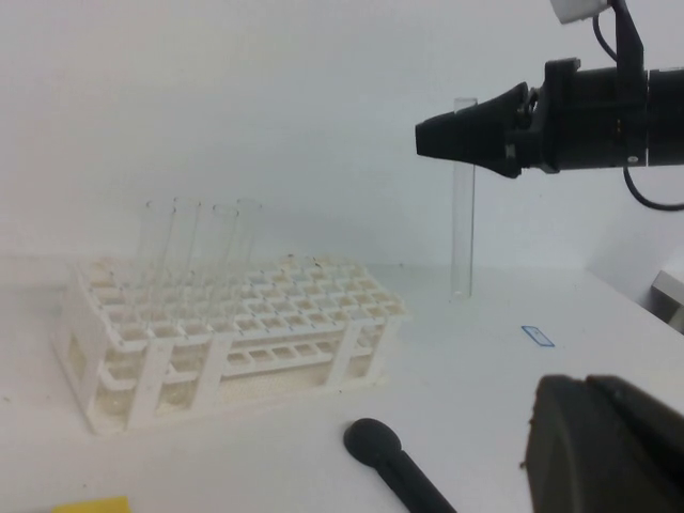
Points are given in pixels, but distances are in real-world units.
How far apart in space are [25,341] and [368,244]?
0.39 metres

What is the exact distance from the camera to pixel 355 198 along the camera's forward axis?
70.9 centimetres

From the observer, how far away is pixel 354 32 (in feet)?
2.02

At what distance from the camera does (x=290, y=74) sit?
1.989 ft

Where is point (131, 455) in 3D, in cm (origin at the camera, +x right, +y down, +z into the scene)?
(-12.5, 11.8, 40.2)

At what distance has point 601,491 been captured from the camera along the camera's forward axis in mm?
74

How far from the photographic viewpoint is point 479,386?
0.60m

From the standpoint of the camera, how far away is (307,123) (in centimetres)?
63.9

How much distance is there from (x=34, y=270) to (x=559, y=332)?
0.57 meters

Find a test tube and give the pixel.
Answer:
(461,214)

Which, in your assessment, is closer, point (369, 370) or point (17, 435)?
point (17, 435)

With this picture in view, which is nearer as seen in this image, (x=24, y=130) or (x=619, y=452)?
(x=619, y=452)

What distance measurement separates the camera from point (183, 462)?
40.8 cm

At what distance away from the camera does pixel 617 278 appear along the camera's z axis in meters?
1.02

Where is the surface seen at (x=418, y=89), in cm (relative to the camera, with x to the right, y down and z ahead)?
(8.7, -18.3, 67.7)

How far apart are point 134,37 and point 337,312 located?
11.00 inches

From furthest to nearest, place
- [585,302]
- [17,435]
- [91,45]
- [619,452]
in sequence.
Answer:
1. [585,302]
2. [91,45]
3. [17,435]
4. [619,452]

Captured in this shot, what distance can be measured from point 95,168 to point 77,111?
51 millimetres
